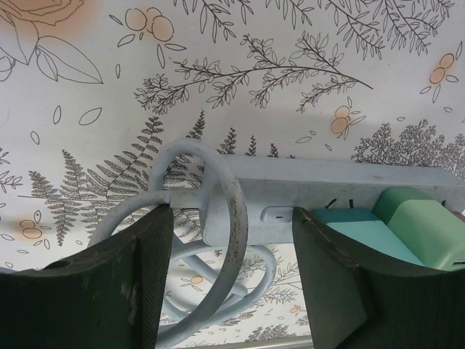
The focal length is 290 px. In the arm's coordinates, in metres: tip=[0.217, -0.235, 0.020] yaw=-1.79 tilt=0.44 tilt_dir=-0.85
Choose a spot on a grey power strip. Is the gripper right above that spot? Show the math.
Grey power strip: pixel (327, 182)
Where the gripper would land: (232, 210)
Gap right in the picture: about 0.049 m
Gap up in the picture: about 0.013 m
Picture right, in the arm's axes = (cos(yaw), sin(yaw)) = (cos(-1.79), sin(-1.79)) = (-0.217, -0.976)
Picture up, in the arm's axes = (-sin(yaw), cos(yaw)) = (0.976, -0.217)
Move = gap right * picture right + gap up * picture up = 0.049 * (-0.217, -0.976) + 0.013 * (0.976, -0.217) = (0.002, -0.051) m
Goal = tip + move = (0.217, -0.235) + (0.002, -0.051) = (0.219, -0.286) m
Distance to move = sqrt(0.002^2 + (-0.051)^2) = 0.051 m
Lined up (within 0.02 m)? 0.051 >= 0.02, so no
